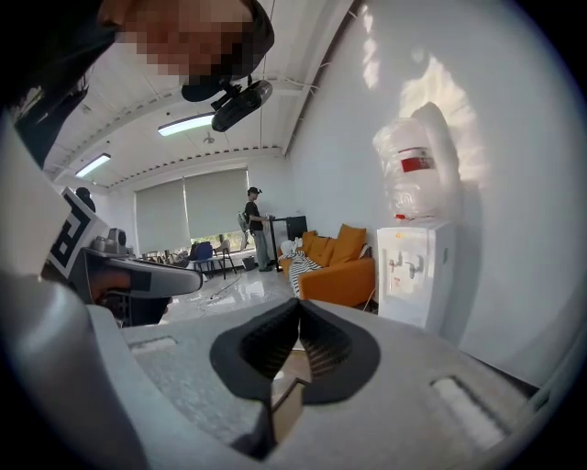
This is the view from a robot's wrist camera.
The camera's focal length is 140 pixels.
### The spot at (x=345, y=207) is less than 0.7 meters from camera, true? Return JSON.
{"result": false}

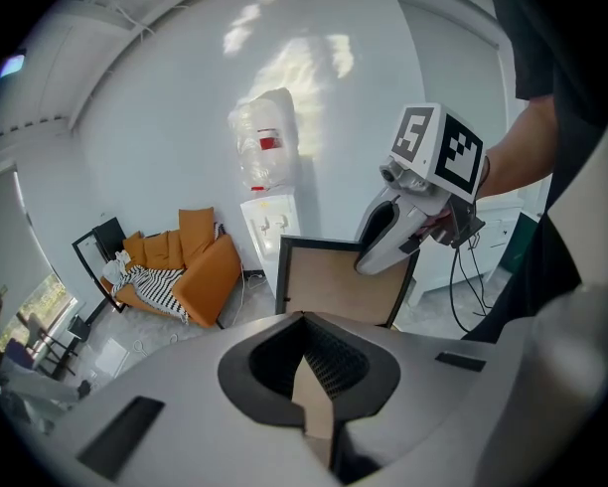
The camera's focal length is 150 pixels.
### The spot at (x=290, y=266) is less than 0.08 meters from camera, true? Return JSON.
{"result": false}

